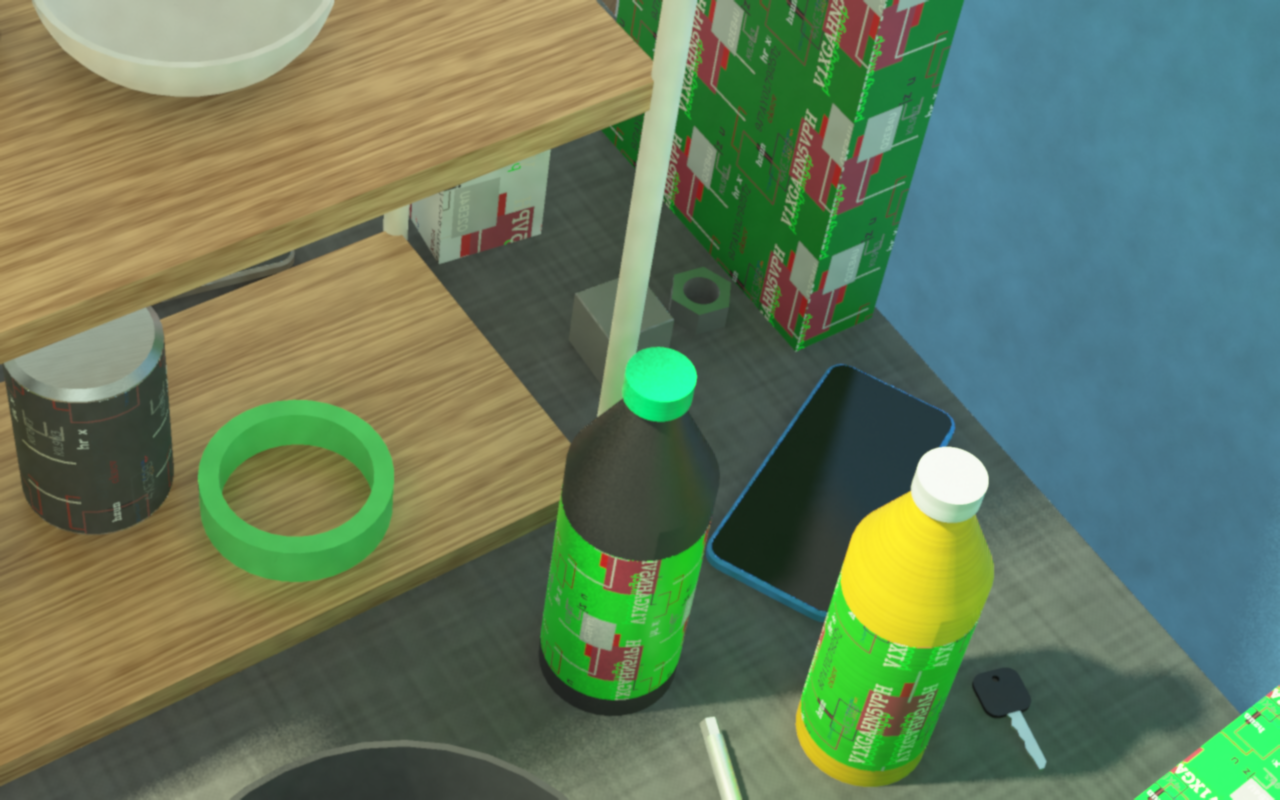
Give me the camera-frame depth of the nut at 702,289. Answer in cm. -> Roughly 125.1 cm.
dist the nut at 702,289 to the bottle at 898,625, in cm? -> Roughly 33.9 cm.
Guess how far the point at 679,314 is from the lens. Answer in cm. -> Roughly 123.4 cm.
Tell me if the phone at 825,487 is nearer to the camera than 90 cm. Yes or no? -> No.
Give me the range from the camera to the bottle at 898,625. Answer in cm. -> Roughly 96.2 cm.
